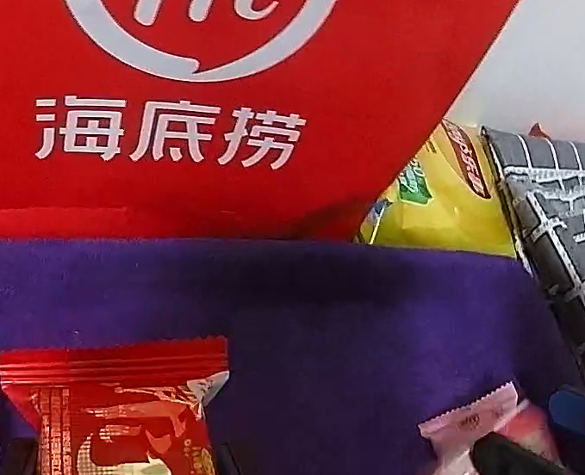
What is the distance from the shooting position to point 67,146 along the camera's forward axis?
167 mm

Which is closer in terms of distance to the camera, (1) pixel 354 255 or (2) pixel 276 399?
(2) pixel 276 399

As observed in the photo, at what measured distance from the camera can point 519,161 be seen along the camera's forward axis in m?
0.356

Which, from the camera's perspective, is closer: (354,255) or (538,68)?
(354,255)

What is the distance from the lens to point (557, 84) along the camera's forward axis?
0.419 meters

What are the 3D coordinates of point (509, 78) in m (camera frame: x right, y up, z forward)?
(0.181, 0.129, 0.391)

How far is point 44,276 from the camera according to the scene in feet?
0.626

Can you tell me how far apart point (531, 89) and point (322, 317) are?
30.0 cm

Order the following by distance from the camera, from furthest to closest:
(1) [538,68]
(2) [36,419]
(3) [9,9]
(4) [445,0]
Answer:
(1) [538,68], (4) [445,0], (3) [9,9], (2) [36,419]

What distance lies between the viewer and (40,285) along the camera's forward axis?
0.628ft

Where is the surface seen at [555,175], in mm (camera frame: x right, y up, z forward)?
(204, 53, 369)

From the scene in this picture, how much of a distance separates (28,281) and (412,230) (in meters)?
0.196

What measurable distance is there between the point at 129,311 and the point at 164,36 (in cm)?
11.7

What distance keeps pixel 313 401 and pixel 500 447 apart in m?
0.086

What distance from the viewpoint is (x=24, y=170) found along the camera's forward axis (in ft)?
0.549

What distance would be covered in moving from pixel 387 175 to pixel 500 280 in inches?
4.52

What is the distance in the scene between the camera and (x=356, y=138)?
20.8 cm

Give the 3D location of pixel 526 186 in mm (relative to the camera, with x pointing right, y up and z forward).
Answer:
(153, 37, 318)

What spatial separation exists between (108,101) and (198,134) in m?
0.035

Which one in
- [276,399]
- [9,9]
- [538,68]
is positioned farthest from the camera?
[538,68]

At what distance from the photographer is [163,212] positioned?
206 millimetres

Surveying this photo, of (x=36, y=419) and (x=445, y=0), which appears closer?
(x=36, y=419)

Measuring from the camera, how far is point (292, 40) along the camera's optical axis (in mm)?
164
